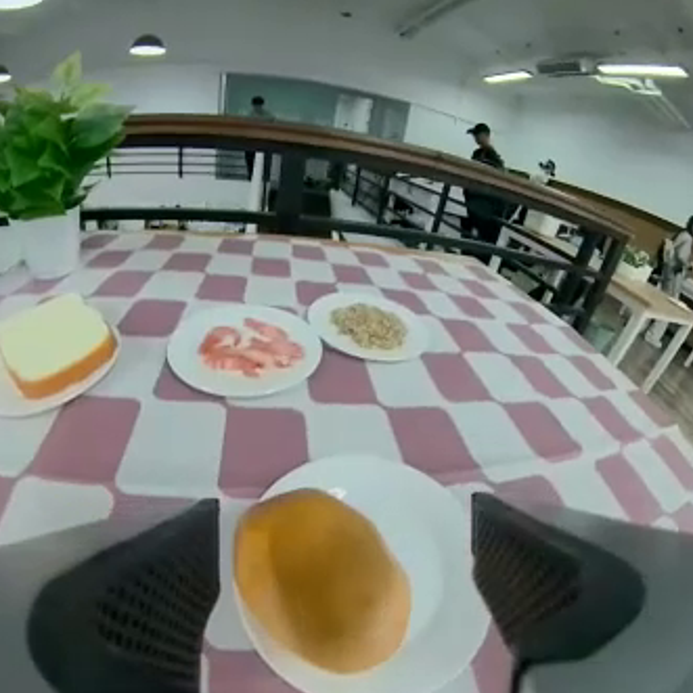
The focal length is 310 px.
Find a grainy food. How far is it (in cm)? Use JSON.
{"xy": [369, 327], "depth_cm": 37.8}
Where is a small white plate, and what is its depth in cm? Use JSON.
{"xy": [327, 304], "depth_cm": 41.8}
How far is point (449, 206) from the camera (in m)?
2.453
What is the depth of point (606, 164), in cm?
369.5
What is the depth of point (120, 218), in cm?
67.3
